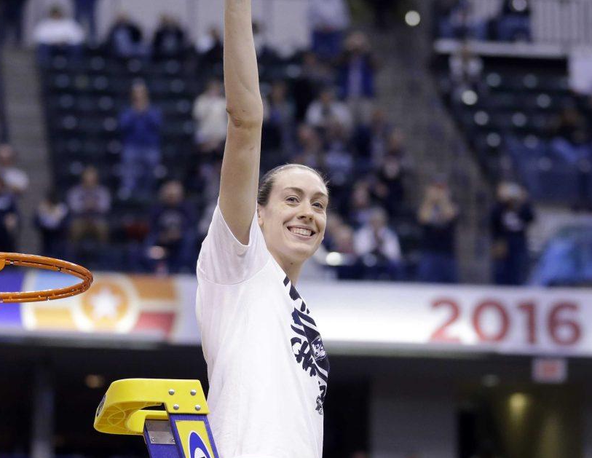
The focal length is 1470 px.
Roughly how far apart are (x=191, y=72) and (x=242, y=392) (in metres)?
16.9

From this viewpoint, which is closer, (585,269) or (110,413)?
(110,413)

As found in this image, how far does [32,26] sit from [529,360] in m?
9.94

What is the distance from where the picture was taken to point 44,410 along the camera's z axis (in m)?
16.6

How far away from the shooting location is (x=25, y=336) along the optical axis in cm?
1546

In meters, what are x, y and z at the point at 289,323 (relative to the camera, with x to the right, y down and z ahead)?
(-0.02, 0.27, 4.26)

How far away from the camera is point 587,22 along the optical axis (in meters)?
24.6

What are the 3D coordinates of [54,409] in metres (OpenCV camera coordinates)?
(-3.34, 2.50, 20.30)

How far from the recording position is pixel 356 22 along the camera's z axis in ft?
82.6

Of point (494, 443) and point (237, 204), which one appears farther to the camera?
point (494, 443)

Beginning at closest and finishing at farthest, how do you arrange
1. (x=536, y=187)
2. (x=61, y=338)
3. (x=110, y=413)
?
(x=110, y=413)
(x=61, y=338)
(x=536, y=187)

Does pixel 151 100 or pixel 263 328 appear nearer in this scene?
pixel 263 328

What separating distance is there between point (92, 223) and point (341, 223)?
9.27 feet

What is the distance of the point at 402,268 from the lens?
16233 millimetres

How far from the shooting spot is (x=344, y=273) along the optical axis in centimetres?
1599

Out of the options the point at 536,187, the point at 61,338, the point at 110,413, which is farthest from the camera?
the point at 536,187

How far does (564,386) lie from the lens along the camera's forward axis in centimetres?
1888

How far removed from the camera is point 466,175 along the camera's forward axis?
18.8 metres

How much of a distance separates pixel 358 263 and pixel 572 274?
241cm

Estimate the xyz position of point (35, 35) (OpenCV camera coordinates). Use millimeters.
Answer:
(-3949, -2934, 22258)

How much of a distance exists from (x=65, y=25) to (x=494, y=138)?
6413 mm

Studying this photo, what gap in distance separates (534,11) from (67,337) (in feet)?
39.4

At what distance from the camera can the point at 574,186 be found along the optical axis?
1842cm
